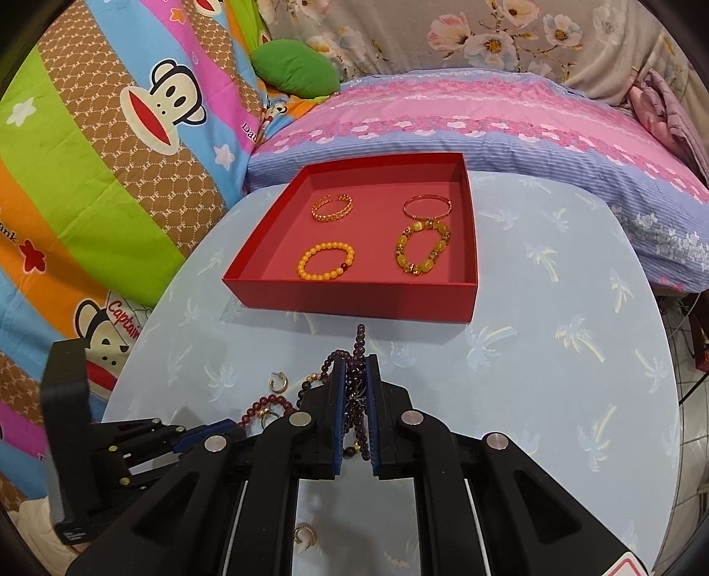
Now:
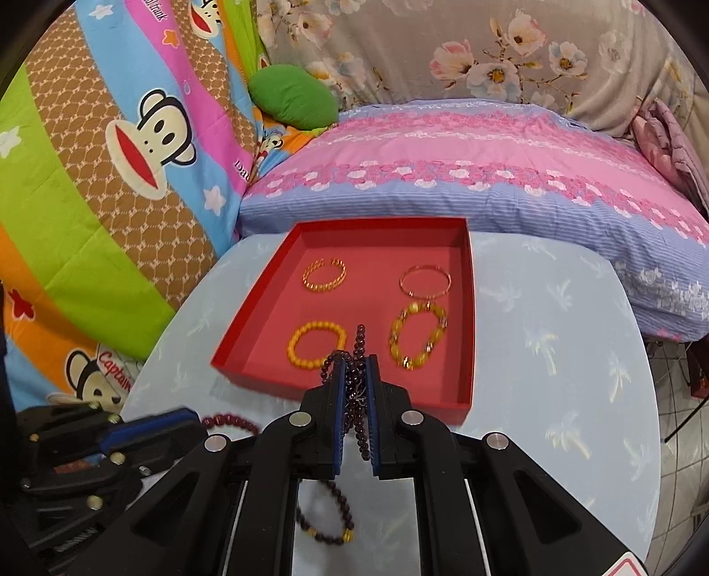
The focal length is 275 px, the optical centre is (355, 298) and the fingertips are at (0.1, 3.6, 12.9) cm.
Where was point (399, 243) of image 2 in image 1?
[401, 178]
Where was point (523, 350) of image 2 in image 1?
[524, 261]
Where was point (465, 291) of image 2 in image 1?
[465, 213]
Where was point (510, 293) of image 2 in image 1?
[508, 215]
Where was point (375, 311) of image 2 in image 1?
[380, 231]
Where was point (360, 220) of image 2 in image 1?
[365, 159]
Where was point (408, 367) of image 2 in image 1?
[415, 272]
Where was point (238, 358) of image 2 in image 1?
[250, 277]
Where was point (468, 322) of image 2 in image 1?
[469, 235]
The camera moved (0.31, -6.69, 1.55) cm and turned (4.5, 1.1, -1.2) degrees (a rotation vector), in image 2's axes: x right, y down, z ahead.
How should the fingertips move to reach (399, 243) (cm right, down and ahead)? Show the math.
Match in image 1: (401, 178)
Lens distortion: too large to triangulate
Depth by eye: about 36.6 cm
Right of the camera: about 5.9 cm
Down from the camera: about -7.5 cm
From the fingertips = (right, down, depth) - fingertips = (5.9, -7.5, 36.6) - (0.1, 3.6, 12.9) = (5.8, -11.1, 23.7) cm
Between the fingers? no
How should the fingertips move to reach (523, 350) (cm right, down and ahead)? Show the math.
Match in image 1: (524, 261)
Lens distortion: too large to triangulate
Depth by eye: about 22.9 cm
Right of the camera: about 16.3 cm
Down from the camera: about 5.1 cm
From the fingertips = (right, down, depth) - fingertips = (16.3, 5.1, 22.9) - (0.1, 3.6, 12.9) = (16.2, 1.5, 10.0) cm
Between the fingers? no
